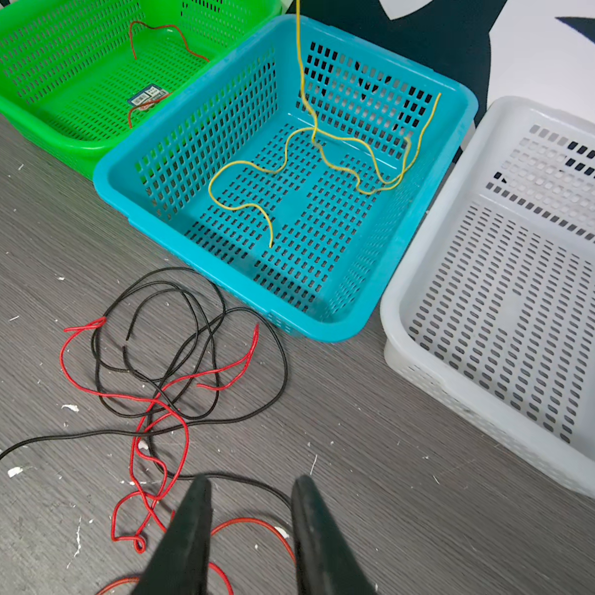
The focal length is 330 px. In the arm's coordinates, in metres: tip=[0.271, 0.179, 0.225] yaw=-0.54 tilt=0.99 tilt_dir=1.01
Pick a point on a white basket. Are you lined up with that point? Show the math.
White basket: pixel (565, 317)
Where the gripper would land, going straight down: (253, 501)
Error right in the picture ≈ 0.338 m
Error up in the picture ≈ 0.167 m
Picture right, in the arm's axes = (cos(yaw), sin(yaw)) = (cos(-0.54), sin(-0.54)) = (0.858, -0.514)
Picture up, in the arm's axes = (-sin(yaw), cos(yaw)) = (0.514, 0.858)
Move = error right × picture right + error up × picture up = 0.338 × (0.858, -0.514) + 0.167 × (0.514, 0.858) = (0.376, -0.030) m
Target = tip + move = (0.271, 0.179) + (0.376, -0.030) = (0.647, 0.149) m
Length of the move = √(0.376² + (-0.030)²) = 0.377 m
Lined up (within 0.02 m)? 0.377 ≥ 0.02, so no
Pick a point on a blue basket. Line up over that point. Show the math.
Blue basket: pixel (313, 281)
Where the gripper would land, going straight down: (253, 501)
Error right in the picture ≈ 0.063 m
Error up in the picture ≈ 0.199 m
Picture right, in the arm's axes = (cos(yaw), sin(yaw)) = (cos(-0.54), sin(-0.54)) = (0.858, -0.514)
Picture up, in the arm's axes = (-sin(yaw), cos(yaw)) = (0.514, 0.858)
Move = error right × picture right + error up × picture up = 0.063 × (0.858, -0.514) + 0.199 × (0.514, 0.858) = (0.156, 0.138) m
Target = tip + move = (0.271, 0.179) + (0.156, 0.138) = (0.427, 0.317) m
Length of the move = √(0.156² + 0.138²) = 0.208 m
Lined up before moving (within 0.02 m)? 0.208 ≥ 0.02, so no
